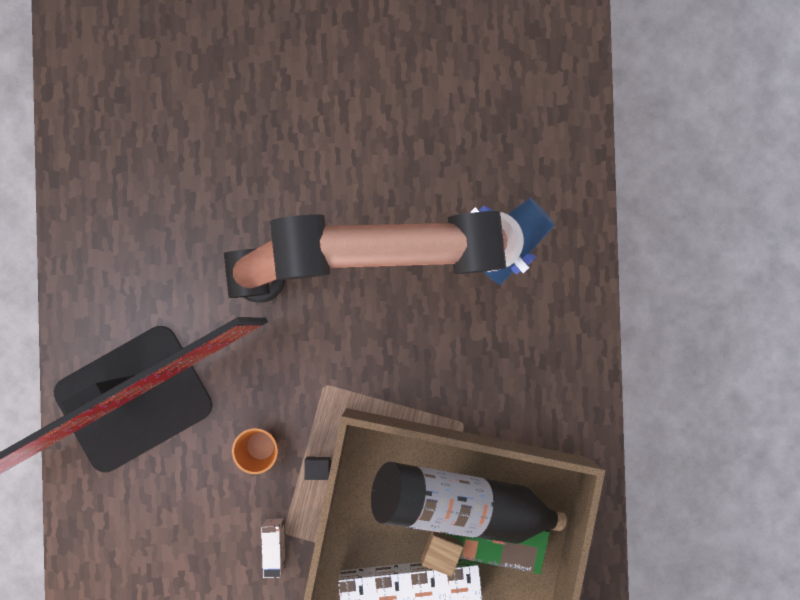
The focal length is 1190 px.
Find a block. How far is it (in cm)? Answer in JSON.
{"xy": [316, 468], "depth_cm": 188.6}
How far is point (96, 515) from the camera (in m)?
1.927
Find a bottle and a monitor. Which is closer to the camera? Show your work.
Bottle: pixel (459, 504), depth ≈ 169.5 cm
Monitor: pixel (140, 413), depth ≈ 192.0 cm
Depths: 169.5 < 192.0
Closer: bottle
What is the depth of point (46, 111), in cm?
193.9
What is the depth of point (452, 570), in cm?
178.0
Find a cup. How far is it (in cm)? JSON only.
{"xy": [254, 451], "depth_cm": 192.5}
